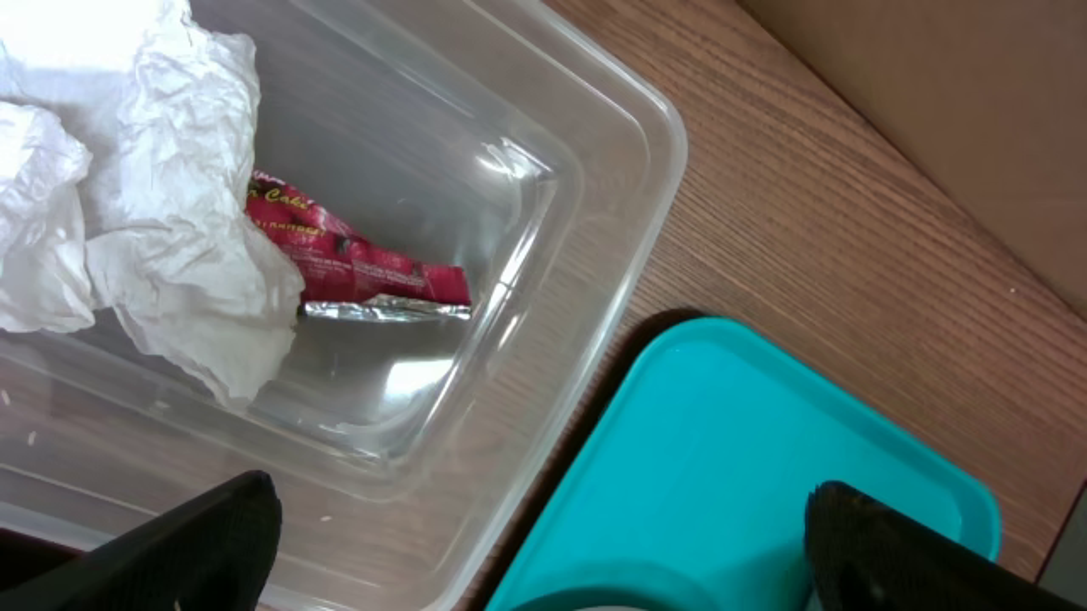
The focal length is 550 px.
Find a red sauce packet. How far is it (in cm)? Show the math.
Position in the image: (367, 285)
Endpoints: (326, 316), (364, 238)
Span in pixels = √((364 − 326)² + (316 − 238)²) = 87 px
Physical span ≈ 3.4 cm
Depth = focal length × physical span ÷ span in pixels = 550 × 3.4 ÷ 87 = 21.5 cm
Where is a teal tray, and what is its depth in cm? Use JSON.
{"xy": [670, 526], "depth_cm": 31.0}
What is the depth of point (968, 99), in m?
0.260
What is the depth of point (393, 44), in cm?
24.1
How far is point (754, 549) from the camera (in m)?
0.328
